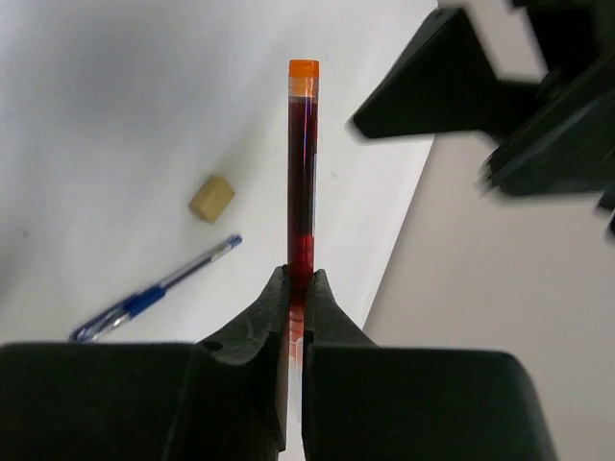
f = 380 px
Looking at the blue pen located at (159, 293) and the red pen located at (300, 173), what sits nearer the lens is the red pen.
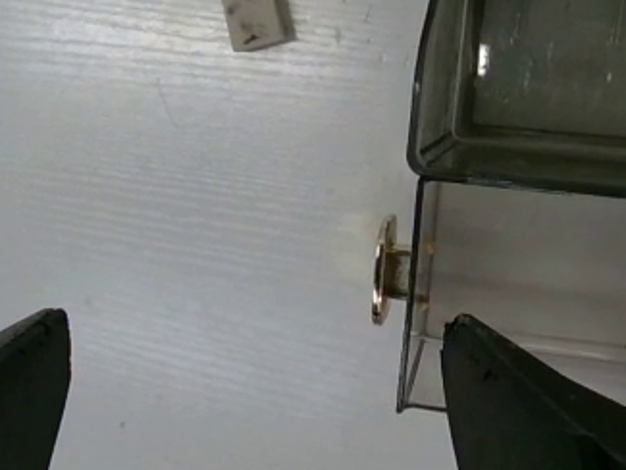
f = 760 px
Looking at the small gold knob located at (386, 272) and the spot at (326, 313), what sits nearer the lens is the small gold knob located at (386, 272).
